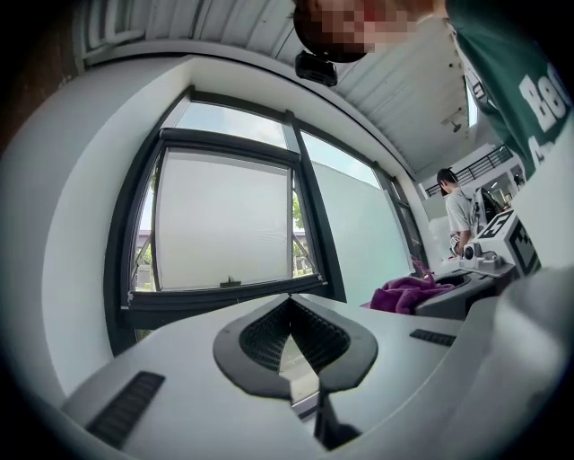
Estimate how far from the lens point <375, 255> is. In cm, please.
108.7

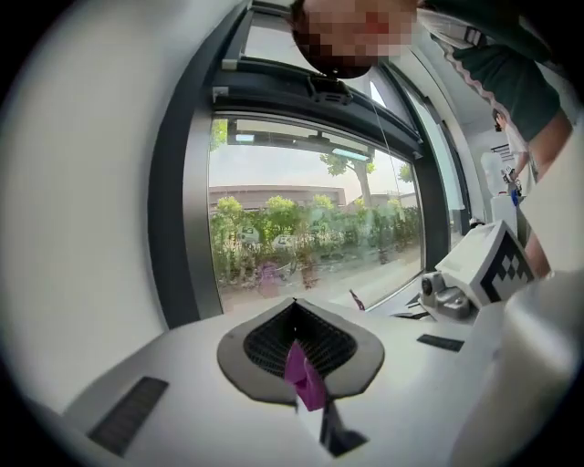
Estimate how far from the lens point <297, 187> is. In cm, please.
32.3

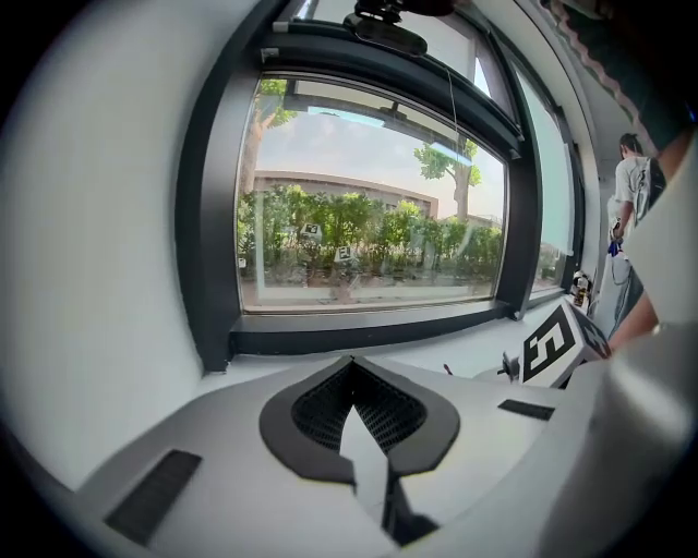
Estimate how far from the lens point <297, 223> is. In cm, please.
32.8

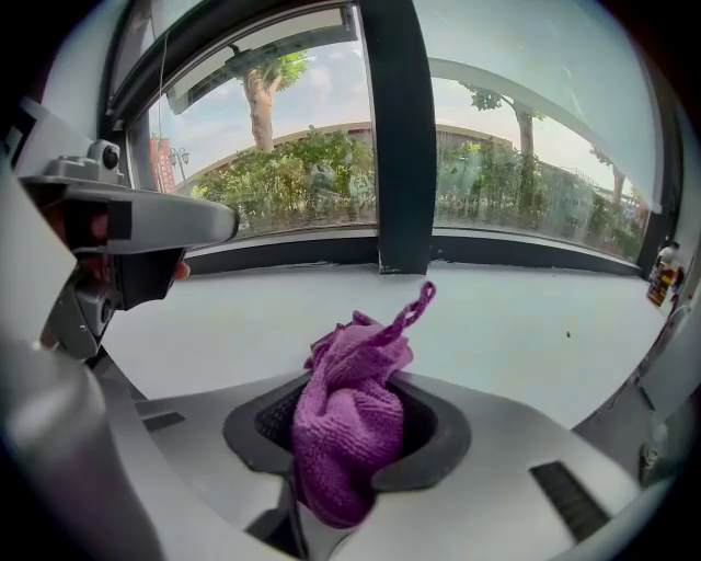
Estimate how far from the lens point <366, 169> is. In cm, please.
29.2

